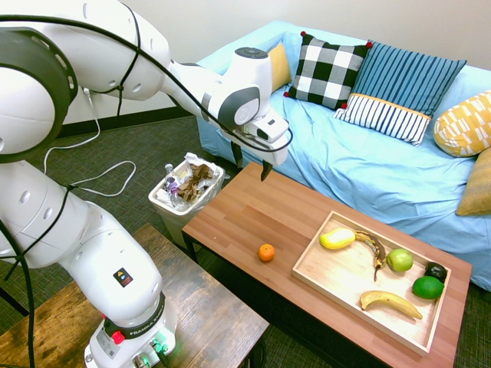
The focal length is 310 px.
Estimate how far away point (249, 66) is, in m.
0.607
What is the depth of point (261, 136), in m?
0.717
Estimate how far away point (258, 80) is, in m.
0.624
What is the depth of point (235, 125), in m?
0.612
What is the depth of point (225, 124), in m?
0.607
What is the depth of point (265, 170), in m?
0.828
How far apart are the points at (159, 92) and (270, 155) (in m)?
0.395
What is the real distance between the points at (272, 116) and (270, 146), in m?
0.072
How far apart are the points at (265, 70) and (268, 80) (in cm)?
2.2
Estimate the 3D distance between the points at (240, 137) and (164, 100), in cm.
38.2
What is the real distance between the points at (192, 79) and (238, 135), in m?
0.212
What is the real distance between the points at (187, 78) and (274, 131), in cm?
22.1
